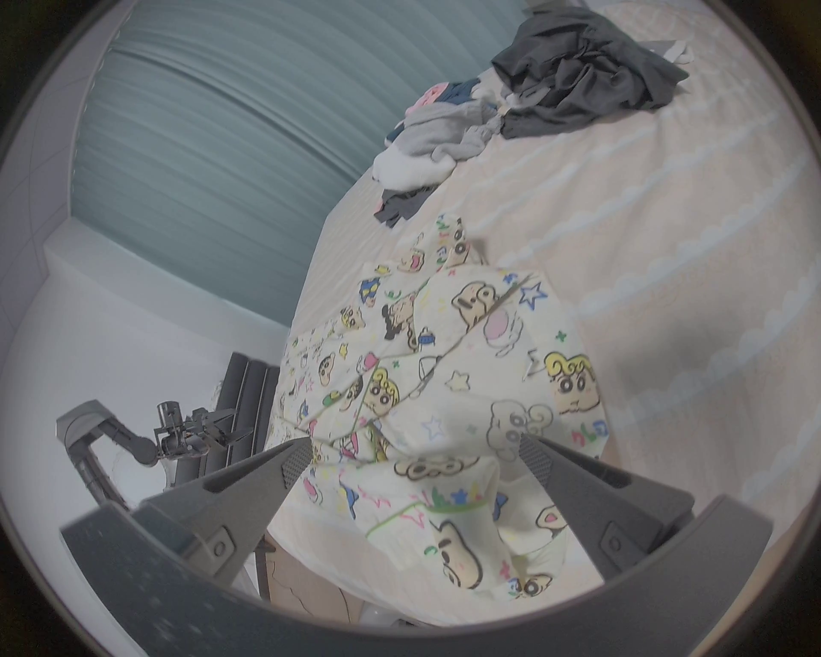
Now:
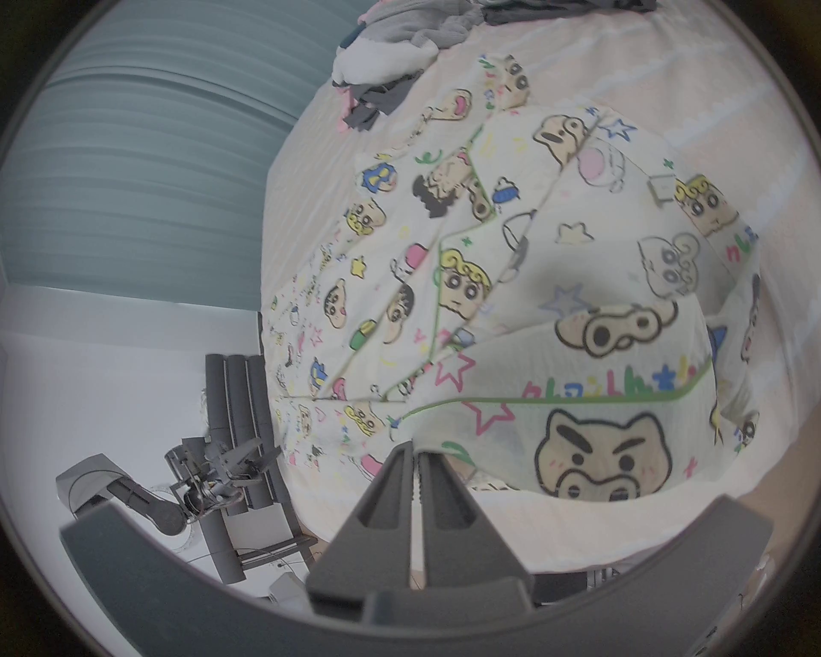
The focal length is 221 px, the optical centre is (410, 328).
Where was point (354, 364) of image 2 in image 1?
[324, 414]
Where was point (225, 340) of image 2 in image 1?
[255, 343]
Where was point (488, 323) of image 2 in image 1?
[393, 421]
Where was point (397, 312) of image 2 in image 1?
[351, 393]
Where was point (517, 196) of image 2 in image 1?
[433, 342]
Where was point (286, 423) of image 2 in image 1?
[275, 436]
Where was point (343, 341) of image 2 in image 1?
[322, 396]
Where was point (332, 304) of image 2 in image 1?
[324, 368]
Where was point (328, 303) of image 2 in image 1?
[322, 366]
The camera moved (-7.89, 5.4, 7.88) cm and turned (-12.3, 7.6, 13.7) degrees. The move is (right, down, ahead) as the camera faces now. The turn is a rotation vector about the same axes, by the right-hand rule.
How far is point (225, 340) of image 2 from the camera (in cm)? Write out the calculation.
Match in image 1: (255, 343)
Lens distortion: too large to triangulate
Estimated depth ≈ 153.7 cm
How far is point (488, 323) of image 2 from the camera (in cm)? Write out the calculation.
Match in image 1: (393, 421)
Lens distortion: small
Corrected for the turn = (393, 421) rotated by (12.3, -7.6, -13.7) degrees = (381, 375)
Parallax in x = 381 − 488 = -107 px
Pixels from centre = 381 − 410 = -29 px
Depth = (focal length × move right − pixels from centre × move ahead) ÷ parallax = (221 × (-7.89) − (-29) × 7.88) ÷ (-107) = (-1743.69 − (-228.52)) ÷ (-107) = -1515.17 ÷ (-107) = 14.2 cm
